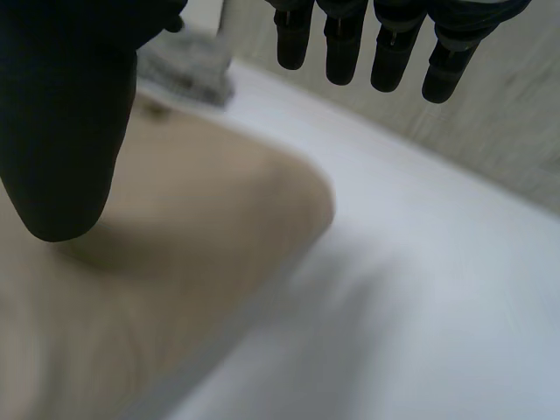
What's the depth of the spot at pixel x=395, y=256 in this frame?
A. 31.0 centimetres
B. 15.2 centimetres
A
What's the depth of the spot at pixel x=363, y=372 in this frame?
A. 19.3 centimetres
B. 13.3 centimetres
A
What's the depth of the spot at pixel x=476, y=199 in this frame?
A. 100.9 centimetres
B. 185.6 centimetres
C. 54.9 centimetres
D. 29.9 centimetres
C
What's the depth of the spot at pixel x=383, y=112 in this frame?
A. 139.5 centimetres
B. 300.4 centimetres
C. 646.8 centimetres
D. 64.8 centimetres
D
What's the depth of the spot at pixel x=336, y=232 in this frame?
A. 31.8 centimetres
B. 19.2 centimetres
A
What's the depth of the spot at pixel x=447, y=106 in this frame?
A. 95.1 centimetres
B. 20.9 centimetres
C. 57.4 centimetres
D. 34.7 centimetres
C
